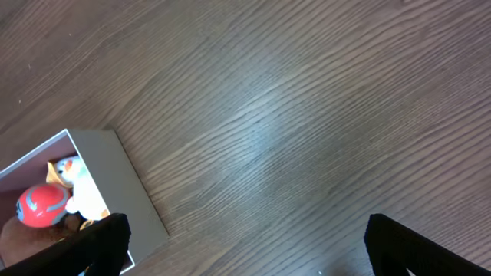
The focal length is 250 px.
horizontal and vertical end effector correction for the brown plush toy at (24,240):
Left by 29.2 cm / down by 19.1 cm.
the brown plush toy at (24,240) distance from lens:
32.9 cm.
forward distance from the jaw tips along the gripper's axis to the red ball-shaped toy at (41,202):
18.3 cm.
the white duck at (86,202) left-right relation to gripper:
Left.
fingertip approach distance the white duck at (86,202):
18.9 cm.
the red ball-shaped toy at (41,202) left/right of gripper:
Left.
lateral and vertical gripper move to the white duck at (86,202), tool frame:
Left by 21.0 cm / down by 14.5 cm.
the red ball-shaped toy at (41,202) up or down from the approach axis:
Down.
